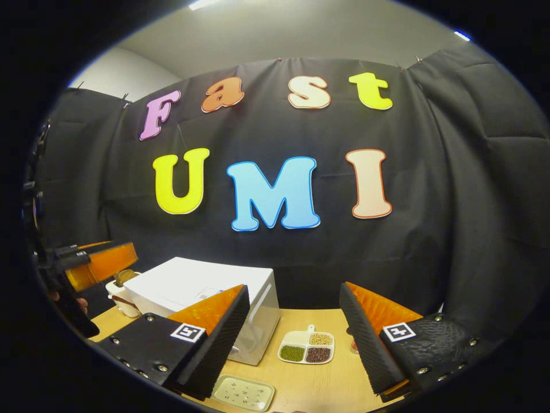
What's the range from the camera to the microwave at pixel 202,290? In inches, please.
~15.7 inches
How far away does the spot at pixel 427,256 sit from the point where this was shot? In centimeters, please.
~54.4 centimeters
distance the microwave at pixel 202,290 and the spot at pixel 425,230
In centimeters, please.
~81.4 centimeters
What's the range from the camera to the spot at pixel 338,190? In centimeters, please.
~64.8 centimeters
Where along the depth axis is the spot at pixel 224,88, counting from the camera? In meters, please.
~0.707 meters
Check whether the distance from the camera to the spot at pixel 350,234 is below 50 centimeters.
no
